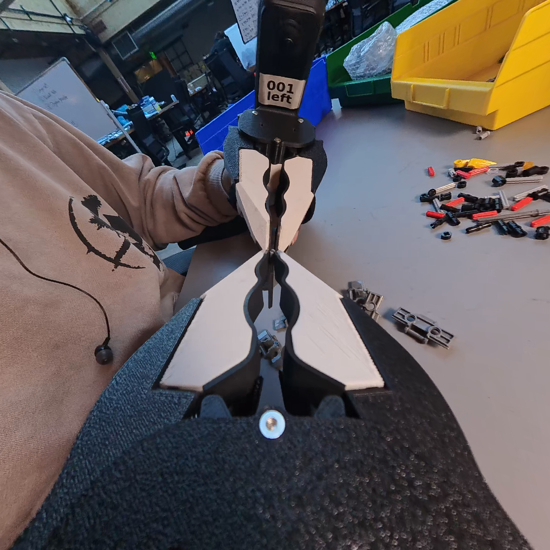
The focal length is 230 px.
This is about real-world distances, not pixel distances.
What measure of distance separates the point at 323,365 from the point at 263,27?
8.63 inches

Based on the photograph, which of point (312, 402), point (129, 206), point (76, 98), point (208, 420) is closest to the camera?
point (208, 420)

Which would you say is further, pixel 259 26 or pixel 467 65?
pixel 467 65

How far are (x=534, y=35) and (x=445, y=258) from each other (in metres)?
0.225

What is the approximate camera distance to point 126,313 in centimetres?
23.3

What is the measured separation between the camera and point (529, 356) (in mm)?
131

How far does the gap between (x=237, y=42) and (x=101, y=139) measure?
1.795 metres

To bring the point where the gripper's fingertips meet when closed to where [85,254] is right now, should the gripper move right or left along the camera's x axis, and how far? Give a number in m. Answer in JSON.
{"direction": "left", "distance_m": 0.190}

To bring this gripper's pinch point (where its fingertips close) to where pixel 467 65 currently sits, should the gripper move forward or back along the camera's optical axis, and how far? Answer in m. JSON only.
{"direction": "forward", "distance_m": 0.226}

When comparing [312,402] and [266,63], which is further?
[266,63]

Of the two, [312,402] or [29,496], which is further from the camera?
[29,496]

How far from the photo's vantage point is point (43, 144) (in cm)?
25.3

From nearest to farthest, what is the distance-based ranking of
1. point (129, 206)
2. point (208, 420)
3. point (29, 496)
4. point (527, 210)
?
point (208, 420) < point (29, 496) < point (527, 210) < point (129, 206)

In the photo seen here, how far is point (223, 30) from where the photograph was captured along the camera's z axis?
16.268ft

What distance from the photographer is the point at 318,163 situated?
0.204 metres

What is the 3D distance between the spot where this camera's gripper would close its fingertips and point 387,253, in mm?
125

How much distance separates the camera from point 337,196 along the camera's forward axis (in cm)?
31.7

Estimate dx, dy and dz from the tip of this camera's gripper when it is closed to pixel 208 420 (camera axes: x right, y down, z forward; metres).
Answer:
(-0.015, 0.047, -0.100)

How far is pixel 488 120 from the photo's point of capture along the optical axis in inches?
10.67

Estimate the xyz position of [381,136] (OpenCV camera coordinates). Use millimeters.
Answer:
(176, -230, 383)

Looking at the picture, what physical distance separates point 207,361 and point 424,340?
0.484ft

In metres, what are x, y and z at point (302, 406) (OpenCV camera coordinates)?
(0.019, 0.091, 0.161)

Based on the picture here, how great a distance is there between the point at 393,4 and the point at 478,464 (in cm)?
407.2

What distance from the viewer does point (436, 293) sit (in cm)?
17.6

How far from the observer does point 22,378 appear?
16.3cm

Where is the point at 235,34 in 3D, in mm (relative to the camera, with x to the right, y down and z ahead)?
(-362, -2196, 2108)

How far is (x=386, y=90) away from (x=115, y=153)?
3540 millimetres
